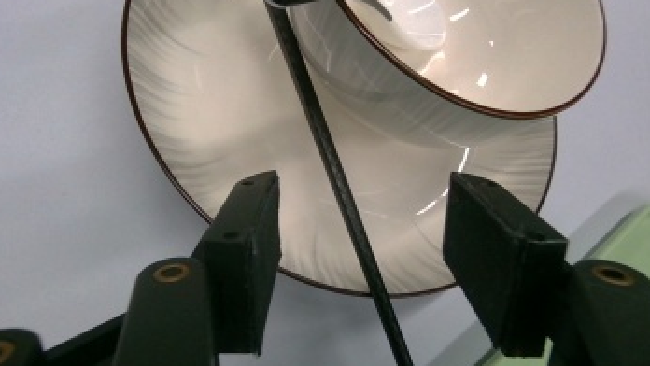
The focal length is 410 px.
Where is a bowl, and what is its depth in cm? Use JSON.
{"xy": [510, 66], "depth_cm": 16.9}
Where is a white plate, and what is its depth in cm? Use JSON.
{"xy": [219, 114], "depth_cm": 16.1}
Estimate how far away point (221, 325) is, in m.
0.076
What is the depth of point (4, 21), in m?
0.152
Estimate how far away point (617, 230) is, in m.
0.220
